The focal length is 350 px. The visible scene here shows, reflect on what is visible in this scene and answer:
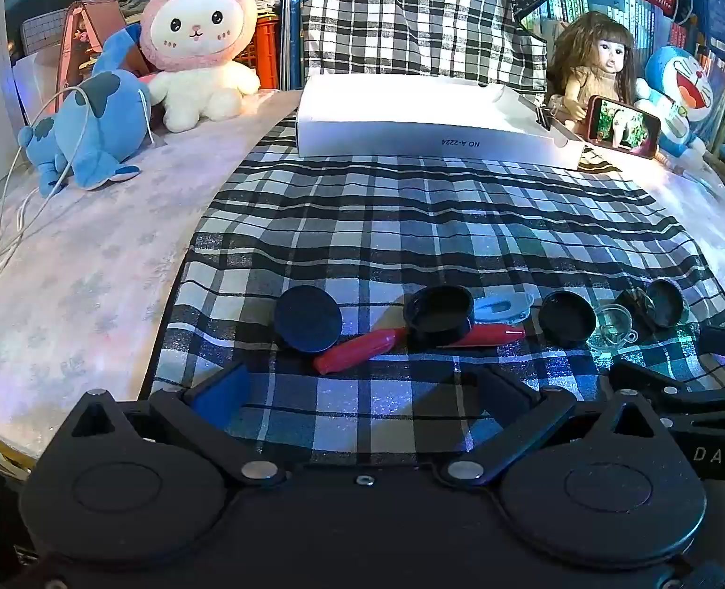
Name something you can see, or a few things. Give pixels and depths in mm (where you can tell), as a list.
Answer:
- plaid cloth (413, 232): 227 mm
- red pen (362, 352): 158 mm
- clear dome (610, 324)

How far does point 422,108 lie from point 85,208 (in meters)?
0.42

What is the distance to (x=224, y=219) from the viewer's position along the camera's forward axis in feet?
0.74

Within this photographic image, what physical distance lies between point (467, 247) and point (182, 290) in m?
0.17

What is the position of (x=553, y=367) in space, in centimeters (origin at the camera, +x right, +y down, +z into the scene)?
(9.6, 3.8, 15.6)

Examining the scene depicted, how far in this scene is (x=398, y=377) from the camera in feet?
0.51

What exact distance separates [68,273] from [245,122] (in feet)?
0.96

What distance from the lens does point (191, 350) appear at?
157 millimetres

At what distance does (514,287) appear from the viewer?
0.19 meters

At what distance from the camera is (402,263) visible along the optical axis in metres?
0.21

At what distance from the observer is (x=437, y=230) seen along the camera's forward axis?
230 mm

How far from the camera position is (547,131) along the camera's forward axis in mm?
360

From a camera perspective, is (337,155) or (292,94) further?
(292,94)

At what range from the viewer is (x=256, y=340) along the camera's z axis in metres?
0.17

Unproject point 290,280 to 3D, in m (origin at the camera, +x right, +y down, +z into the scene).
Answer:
(-0.040, -0.008, 0.196)

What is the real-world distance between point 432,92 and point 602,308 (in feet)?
1.35

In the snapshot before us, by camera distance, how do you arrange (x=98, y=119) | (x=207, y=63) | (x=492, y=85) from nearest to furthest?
(x=98, y=119), (x=207, y=63), (x=492, y=85)

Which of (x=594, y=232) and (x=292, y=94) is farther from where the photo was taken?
(x=292, y=94)
